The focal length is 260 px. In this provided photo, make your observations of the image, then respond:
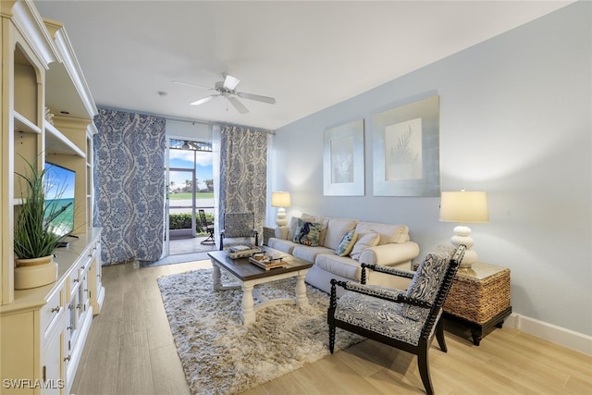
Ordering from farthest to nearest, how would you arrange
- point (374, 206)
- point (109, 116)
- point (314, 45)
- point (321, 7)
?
point (109, 116) → point (374, 206) → point (314, 45) → point (321, 7)

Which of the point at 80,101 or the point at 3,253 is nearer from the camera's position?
the point at 3,253

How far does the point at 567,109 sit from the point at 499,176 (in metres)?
0.71

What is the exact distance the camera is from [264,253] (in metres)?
3.03

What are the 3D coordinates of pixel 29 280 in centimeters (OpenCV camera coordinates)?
(-127, 40, 123)

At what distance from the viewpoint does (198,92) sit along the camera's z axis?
154 inches

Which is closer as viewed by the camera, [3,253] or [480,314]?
[3,253]

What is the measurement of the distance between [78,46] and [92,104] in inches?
23.1

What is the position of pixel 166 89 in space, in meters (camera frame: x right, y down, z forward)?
(-1.88, -1.58, 3.75)

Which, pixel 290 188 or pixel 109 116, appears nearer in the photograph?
pixel 109 116

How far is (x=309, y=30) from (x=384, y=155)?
6.27 ft

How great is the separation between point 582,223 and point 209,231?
6609mm

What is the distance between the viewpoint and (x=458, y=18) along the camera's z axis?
2.27 metres

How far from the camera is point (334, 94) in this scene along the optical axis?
4039mm

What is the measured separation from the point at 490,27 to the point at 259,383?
3.60 m

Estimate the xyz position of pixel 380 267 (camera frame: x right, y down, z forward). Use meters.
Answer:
(0.79, 0.65, 2.39)

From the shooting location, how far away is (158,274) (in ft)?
13.5

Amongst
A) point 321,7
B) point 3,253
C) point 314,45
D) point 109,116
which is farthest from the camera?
point 109,116

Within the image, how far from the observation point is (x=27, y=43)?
4.06 ft

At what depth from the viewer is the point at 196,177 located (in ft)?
24.3

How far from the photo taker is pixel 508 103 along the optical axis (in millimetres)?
2508

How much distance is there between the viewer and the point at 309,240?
12.8 ft

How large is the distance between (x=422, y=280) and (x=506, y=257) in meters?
1.47
